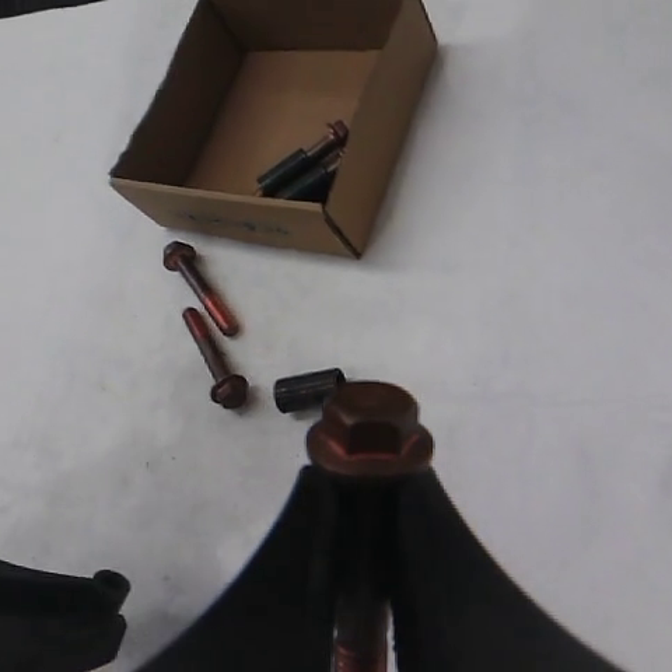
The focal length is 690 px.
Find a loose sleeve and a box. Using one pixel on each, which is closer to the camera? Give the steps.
Loose sleeve: pixel (308, 389), depth ≈ 34.2 cm
Box: pixel (238, 220), depth ≈ 38.2 cm
Depths: 34.2 < 38.2
Answer: loose sleeve
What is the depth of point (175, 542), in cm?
35.1
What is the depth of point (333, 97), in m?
0.432
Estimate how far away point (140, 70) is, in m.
0.520
